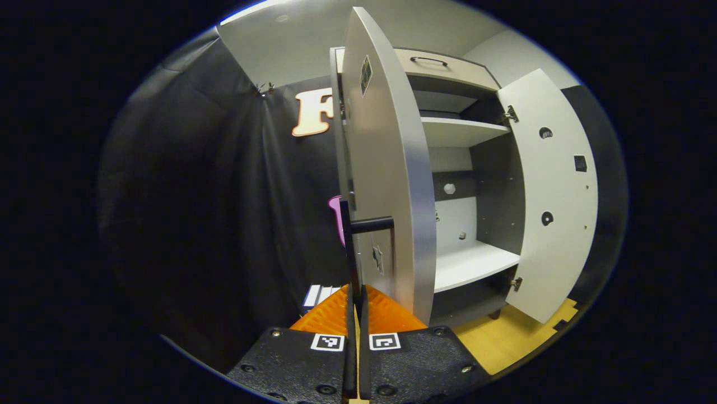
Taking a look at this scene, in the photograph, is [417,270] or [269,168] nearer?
[417,270]

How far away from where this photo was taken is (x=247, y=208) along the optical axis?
602 millimetres

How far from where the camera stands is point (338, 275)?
0.743 m

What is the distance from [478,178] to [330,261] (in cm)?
66.8

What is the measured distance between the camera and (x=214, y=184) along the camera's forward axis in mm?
489

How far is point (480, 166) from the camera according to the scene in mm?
413

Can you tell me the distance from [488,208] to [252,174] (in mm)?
844

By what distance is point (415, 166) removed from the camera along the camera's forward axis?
0.326ft

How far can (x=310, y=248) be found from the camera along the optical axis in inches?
28.69

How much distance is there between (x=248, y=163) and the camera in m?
0.617

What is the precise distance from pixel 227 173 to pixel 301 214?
0.370 metres

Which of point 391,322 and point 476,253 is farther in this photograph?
point 476,253

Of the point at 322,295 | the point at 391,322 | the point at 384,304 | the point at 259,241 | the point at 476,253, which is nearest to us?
the point at 391,322

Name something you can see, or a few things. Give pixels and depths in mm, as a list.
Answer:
- shoe cabinet [470, 168]: 451 mm

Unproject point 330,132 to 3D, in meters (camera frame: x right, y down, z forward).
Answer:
(-0.116, -0.354, 0.705)

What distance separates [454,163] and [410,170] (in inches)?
17.37

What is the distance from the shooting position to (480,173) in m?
0.419

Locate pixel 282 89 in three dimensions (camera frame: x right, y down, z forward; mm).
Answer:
(-386, -677, 683)
